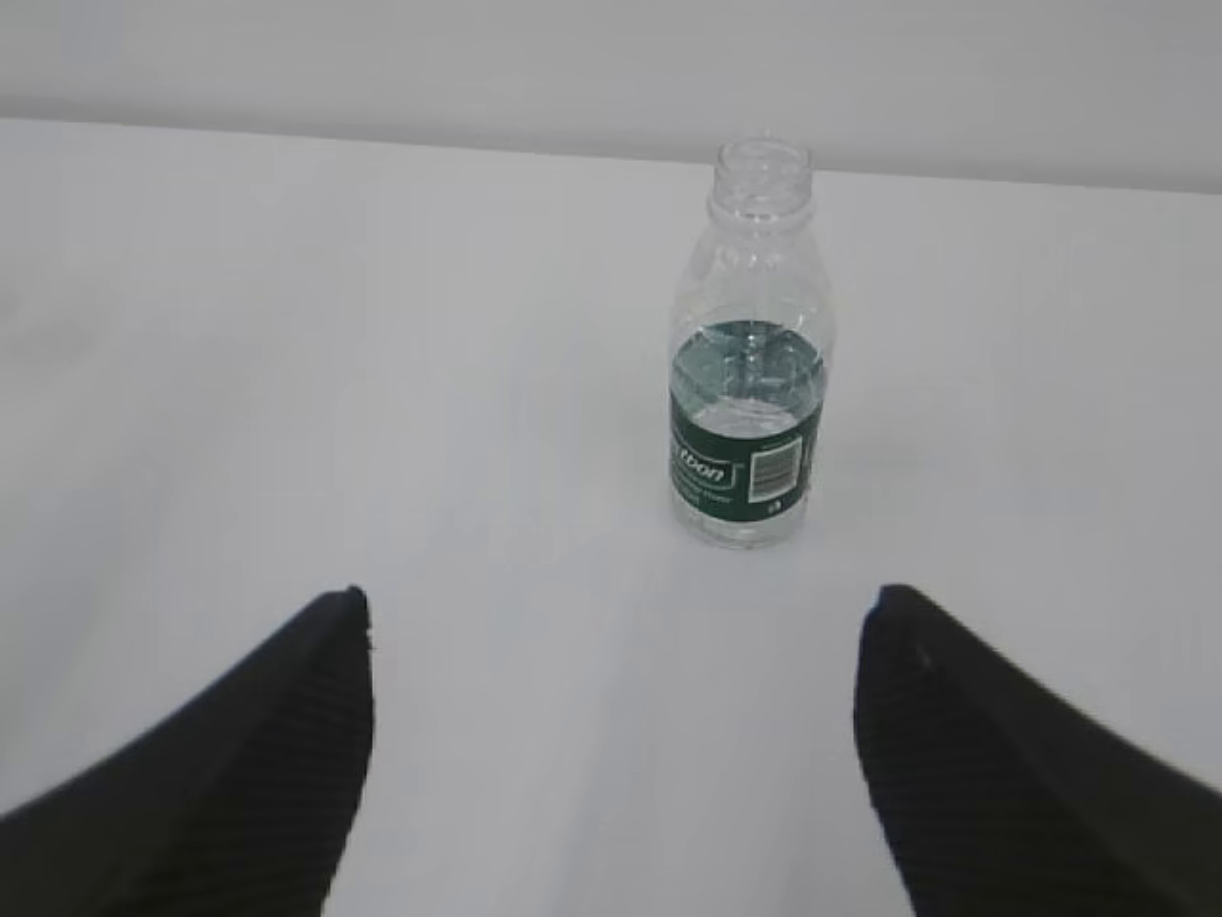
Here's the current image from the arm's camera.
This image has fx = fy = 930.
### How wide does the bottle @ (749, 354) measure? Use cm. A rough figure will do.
About 6 centimetres.

